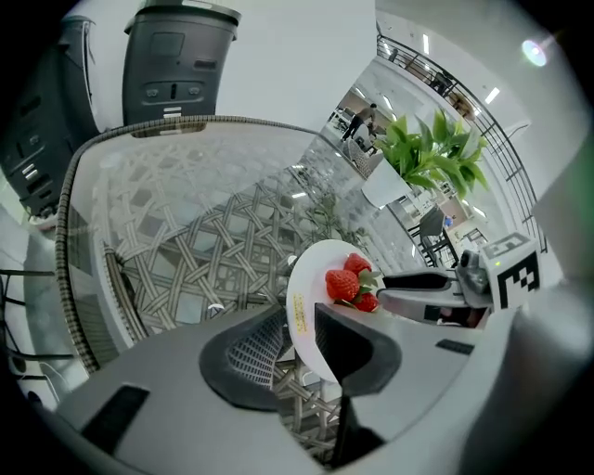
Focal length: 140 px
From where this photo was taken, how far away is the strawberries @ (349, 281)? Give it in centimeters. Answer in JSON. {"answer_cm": 12.0}
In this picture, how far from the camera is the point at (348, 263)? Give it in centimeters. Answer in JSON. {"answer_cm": 14.7}
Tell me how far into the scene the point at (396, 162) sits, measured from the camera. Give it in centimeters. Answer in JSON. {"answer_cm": 24.3}
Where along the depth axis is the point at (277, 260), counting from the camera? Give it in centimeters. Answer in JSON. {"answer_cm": 14.5}
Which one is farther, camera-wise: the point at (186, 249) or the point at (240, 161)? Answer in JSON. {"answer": "point at (240, 161)"}
